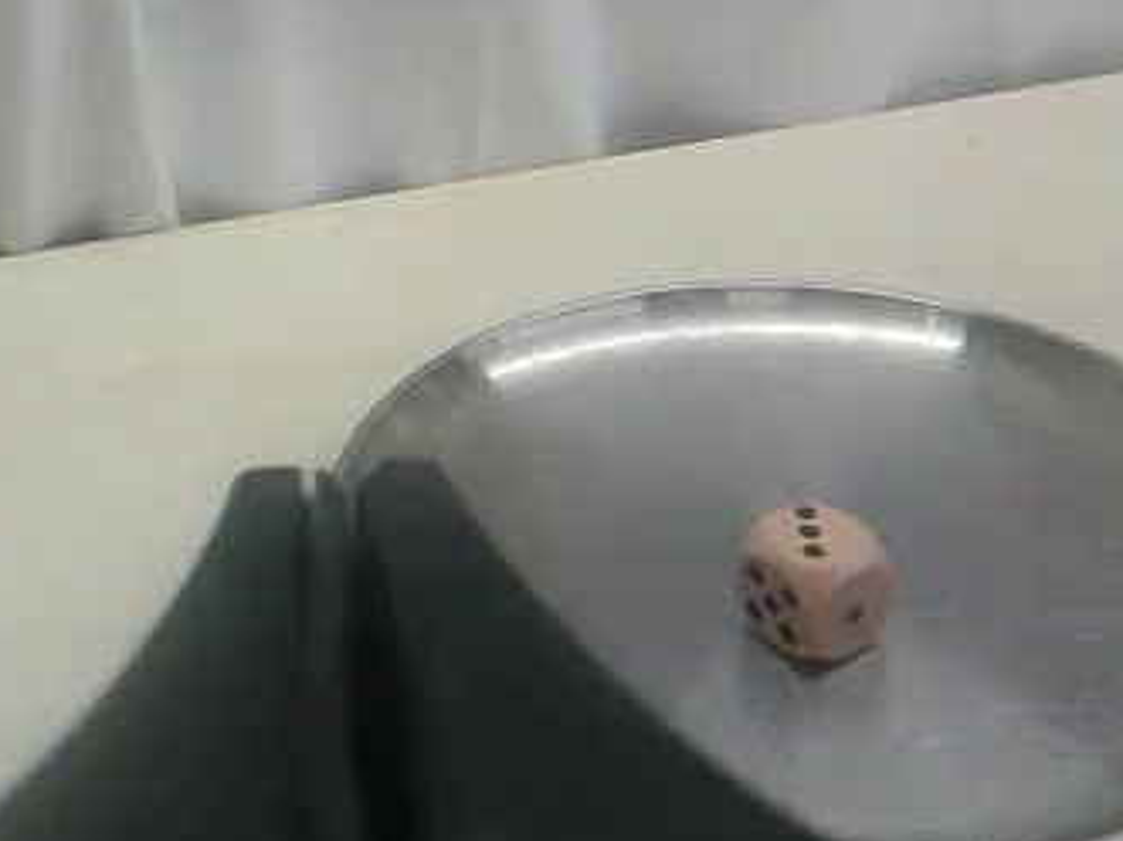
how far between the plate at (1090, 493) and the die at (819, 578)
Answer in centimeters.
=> about 11.1 centimetres
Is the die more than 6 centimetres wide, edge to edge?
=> no
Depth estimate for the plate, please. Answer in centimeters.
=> about 46.2 centimetres
